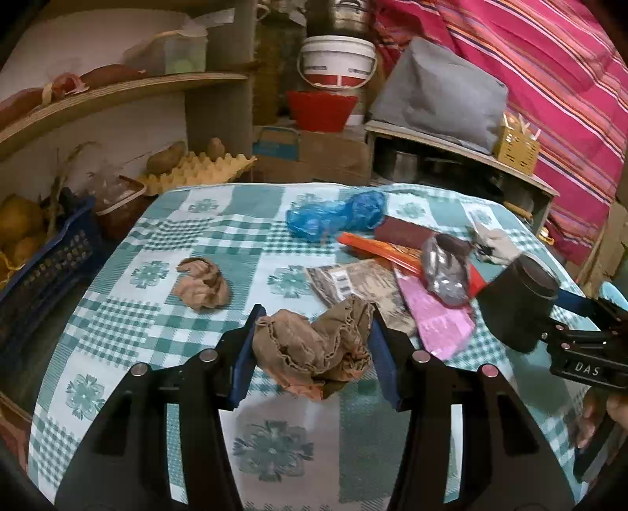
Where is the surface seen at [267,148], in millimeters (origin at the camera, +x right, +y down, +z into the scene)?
(-139, -307, 680)

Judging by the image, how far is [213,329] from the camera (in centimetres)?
17.5

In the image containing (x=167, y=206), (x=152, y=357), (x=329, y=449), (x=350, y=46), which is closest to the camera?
(x=329, y=449)

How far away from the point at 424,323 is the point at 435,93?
800 millimetres

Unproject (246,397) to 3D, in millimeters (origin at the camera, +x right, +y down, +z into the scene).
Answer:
(-45, 97, 134)

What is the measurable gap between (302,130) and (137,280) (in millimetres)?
599

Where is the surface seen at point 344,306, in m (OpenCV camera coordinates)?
(0.014, 0.025, 0.107)

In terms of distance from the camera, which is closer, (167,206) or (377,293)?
(377,293)

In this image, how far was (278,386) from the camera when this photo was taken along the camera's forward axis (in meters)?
0.144

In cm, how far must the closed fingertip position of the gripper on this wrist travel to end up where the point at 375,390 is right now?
7.6

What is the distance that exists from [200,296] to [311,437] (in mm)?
129

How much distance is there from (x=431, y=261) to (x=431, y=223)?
183 mm

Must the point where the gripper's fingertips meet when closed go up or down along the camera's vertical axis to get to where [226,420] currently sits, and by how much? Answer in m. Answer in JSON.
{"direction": "down", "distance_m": 0.073}

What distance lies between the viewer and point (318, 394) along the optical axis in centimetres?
9.0

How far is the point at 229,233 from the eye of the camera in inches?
11.07

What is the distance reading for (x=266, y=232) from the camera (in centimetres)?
28.7

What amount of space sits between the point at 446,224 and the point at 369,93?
0.766 metres

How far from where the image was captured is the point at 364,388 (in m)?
0.145

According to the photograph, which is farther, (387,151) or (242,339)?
(387,151)

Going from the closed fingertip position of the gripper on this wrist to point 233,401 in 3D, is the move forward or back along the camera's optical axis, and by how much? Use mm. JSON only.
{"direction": "back", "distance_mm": 71}

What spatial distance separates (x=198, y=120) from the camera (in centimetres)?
65.6

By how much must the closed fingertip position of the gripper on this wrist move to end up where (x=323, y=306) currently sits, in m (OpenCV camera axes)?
(0.008, 0.013, 0.072)

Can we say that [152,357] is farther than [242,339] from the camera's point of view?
Yes

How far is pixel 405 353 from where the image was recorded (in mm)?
76

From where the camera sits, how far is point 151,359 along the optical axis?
0.143 m

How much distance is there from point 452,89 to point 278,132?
597mm

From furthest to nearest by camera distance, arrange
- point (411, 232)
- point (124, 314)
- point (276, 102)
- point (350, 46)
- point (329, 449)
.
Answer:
point (276, 102)
point (350, 46)
point (411, 232)
point (124, 314)
point (329, 449)
